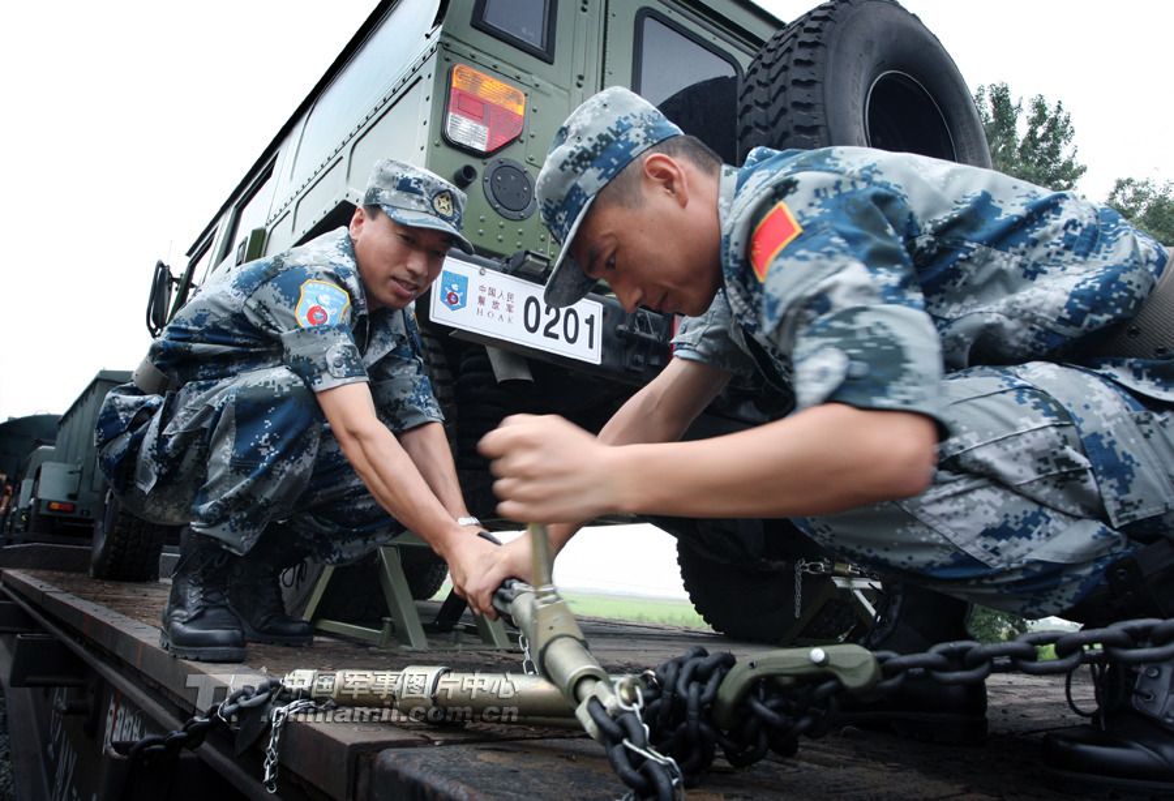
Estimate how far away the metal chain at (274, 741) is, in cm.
120.1
